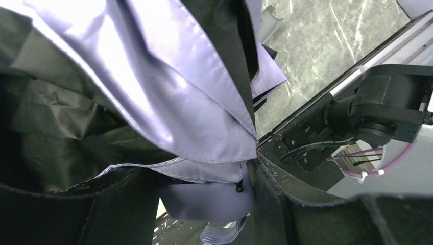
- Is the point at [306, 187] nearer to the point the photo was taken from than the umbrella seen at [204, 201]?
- Yes.
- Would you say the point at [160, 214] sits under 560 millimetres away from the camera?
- Yes.
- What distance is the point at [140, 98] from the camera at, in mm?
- About 67 millimetres.
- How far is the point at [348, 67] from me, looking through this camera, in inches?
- About 15.2 inches.
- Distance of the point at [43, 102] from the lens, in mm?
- About 81 millimetres.
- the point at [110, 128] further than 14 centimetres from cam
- No.
